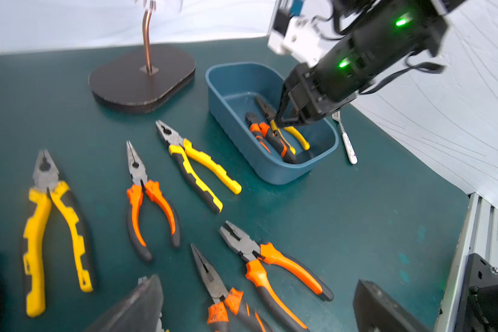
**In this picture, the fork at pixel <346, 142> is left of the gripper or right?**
Right

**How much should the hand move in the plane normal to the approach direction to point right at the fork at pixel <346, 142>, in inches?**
Right 7.7 inches, then down 2.2 inches

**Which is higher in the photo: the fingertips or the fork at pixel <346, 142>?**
The fork at pixel <346, 142>

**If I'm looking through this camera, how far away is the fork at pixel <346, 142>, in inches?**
Approximately 18.0 inches

